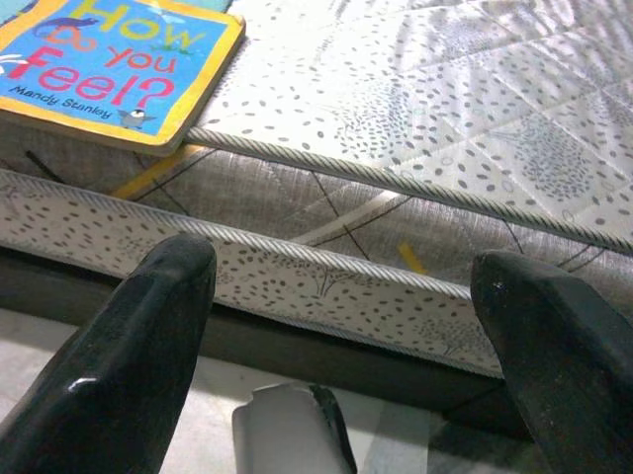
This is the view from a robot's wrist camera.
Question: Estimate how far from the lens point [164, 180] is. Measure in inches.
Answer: ~11.6 inches.

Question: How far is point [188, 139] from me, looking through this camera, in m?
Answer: ~0.284 meters.

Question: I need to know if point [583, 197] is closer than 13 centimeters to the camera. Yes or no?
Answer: No.

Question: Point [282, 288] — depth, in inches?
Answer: ~14.4 inches.

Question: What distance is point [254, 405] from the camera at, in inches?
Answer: ~10.9 inches.

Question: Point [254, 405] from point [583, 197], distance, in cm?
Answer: ~29.0 centimeters.

